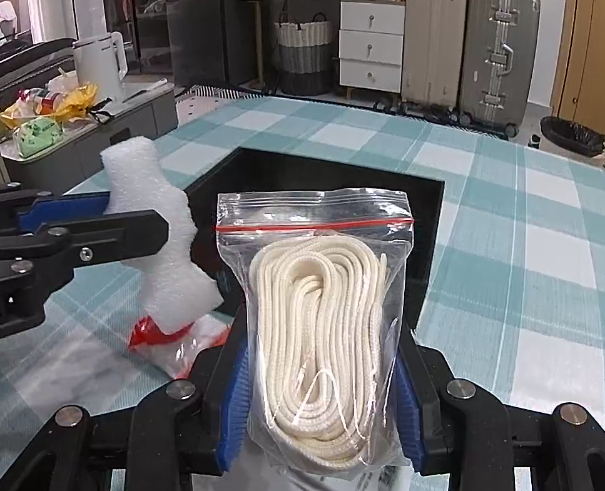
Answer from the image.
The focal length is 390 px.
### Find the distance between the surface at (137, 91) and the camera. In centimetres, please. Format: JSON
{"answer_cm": 111.1}

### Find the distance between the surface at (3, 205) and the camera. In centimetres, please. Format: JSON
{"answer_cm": 13.1}

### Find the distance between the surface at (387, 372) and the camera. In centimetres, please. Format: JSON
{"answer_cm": 9.9}

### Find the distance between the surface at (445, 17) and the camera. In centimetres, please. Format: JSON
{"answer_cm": 146.9}

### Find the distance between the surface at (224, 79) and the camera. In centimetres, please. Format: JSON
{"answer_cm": 222.0}

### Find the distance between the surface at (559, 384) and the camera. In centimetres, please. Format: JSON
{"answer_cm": 20.6}

